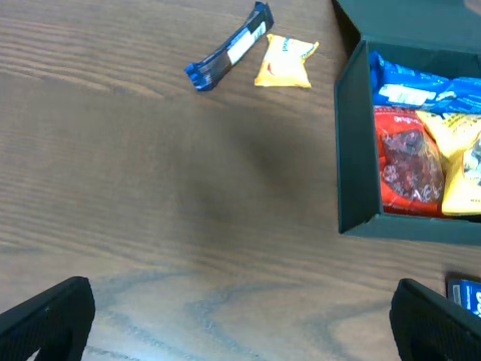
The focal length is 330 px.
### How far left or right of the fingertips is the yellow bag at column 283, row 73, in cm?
4.8 cm to the right, roughly.

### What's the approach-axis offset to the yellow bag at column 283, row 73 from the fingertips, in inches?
Roughly 12.2 in.

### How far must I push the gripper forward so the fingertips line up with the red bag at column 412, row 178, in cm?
Roughly 21.1 cm ahead of the tips.

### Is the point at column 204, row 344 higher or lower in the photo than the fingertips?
In the photo, the point at column 204, row 344 appears lower than the fingertips.

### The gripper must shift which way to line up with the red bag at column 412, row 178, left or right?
right

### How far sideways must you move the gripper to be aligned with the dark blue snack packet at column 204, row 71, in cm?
Roughly 3.8 cm to the left.

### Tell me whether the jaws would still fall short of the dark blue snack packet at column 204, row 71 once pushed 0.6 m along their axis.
nope

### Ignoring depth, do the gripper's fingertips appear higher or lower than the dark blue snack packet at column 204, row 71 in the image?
The gripper's fingertips are lower in the image.

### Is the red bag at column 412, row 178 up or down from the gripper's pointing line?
The gripper should go down.

